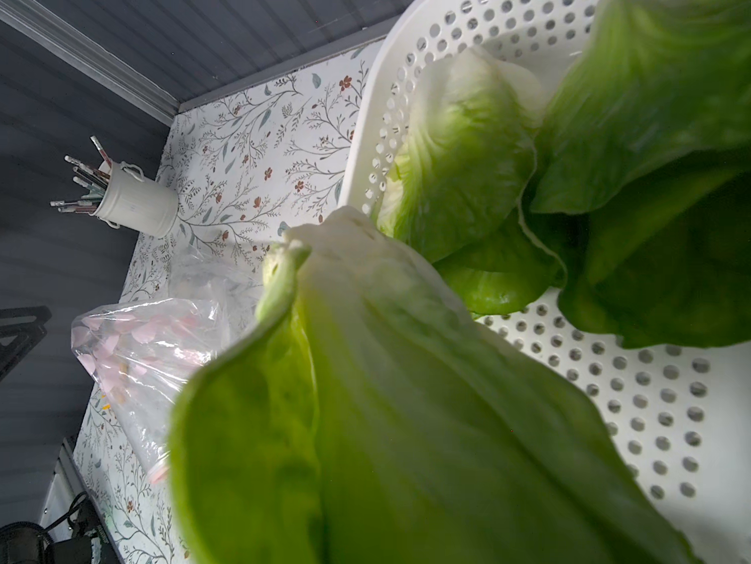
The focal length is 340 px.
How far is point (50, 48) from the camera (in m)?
0.618
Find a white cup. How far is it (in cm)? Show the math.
Location: (138, 205)
Edges: (129, 227), (150, 179)
Apparent size = √((150 − 129)² + (227 − 179)²) = 52 px
Real size ≈ 8.7 cm
Depth = focal length × real size ÷ apparent size = 340 × 8.7 ÷ 52 = 56.9 cm
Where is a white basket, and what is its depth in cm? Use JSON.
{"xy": [716, 419], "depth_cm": 16.9}
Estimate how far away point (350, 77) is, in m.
0.409
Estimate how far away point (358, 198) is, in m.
0.256
